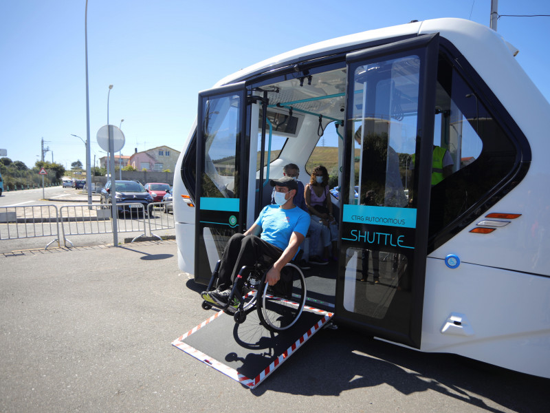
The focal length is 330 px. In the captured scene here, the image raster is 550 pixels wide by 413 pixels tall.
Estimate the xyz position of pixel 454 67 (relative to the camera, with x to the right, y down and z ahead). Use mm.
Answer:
(1377, -1069, 2476)

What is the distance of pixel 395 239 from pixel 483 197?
0.70 m

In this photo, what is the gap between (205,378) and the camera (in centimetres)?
267

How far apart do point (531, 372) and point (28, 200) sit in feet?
99.1

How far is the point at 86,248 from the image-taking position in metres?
7.40

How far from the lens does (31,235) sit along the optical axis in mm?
9062

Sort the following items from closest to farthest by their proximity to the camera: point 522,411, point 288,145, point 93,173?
point 522,411, point 288,145, point 93,173

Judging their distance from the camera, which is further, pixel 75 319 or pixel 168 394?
pixel 75 319

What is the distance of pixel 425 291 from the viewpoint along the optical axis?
2550 millimetres

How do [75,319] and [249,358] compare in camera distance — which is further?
[75,319]

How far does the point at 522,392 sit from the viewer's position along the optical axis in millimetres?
2460

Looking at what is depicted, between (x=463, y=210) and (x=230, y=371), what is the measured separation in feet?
7.33

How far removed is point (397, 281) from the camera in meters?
2.62

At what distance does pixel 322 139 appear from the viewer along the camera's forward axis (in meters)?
6.71

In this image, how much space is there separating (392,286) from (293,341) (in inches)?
40.9

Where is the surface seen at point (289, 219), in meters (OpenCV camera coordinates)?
(0.15, 0.14, 3.45)

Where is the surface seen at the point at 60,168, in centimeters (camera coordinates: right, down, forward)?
(-4630, -827, 7315)

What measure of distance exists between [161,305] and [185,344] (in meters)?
1.22

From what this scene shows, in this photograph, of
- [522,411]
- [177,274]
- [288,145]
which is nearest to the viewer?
[522,411]

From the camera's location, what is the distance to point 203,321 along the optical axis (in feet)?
12.4

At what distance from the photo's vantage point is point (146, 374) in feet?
8.90

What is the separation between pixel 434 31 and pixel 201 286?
4225mm
